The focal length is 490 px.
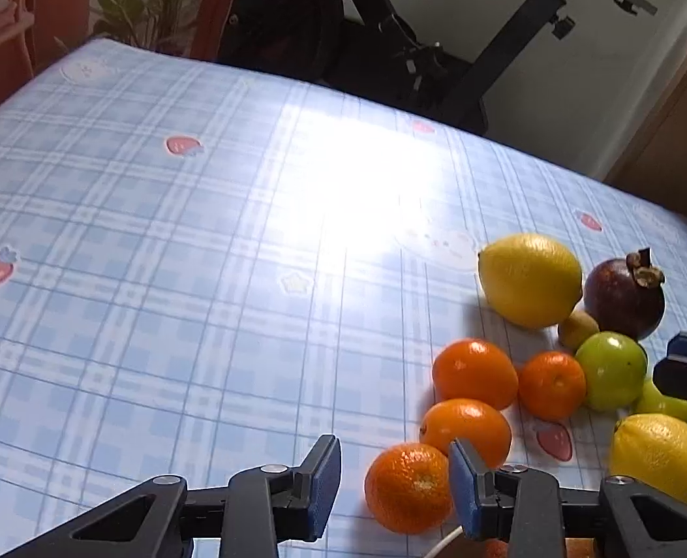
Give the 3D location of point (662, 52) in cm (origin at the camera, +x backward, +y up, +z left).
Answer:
(-72.8, 46.6, -59.8)

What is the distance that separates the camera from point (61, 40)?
0.646 m

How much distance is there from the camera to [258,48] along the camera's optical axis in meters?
1.088

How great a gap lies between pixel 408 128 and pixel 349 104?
0.194 feet

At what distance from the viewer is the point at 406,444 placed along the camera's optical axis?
18.4cm

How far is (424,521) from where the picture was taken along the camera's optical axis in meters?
0.166

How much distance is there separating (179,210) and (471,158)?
26.3 cm

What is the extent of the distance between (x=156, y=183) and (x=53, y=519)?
20.8cm

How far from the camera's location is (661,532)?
0.067 m

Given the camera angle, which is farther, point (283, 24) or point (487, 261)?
point (283, 24)

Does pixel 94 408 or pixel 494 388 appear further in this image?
pixel 494 388

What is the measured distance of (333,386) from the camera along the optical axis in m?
0.226

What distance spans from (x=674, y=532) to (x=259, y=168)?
1.030 ft

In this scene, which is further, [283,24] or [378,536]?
[283,24]

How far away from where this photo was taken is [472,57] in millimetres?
1180

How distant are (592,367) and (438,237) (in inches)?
5.27

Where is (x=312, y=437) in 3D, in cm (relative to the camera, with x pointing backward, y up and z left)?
(-20.5, -6.8, 1.4)

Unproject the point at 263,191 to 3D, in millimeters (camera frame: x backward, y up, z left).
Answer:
(-312, 57, 52)

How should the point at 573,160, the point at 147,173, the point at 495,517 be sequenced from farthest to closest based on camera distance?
1. the point at 573,160
2. the point at 147,173
3. the point at 495,517

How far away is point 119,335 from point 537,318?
22.4 centimetres

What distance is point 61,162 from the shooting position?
0.286 metres

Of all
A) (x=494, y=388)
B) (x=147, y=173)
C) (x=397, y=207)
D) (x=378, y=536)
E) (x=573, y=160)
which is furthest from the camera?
(x=573, y=160)

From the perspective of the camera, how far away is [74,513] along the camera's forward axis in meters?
0.154
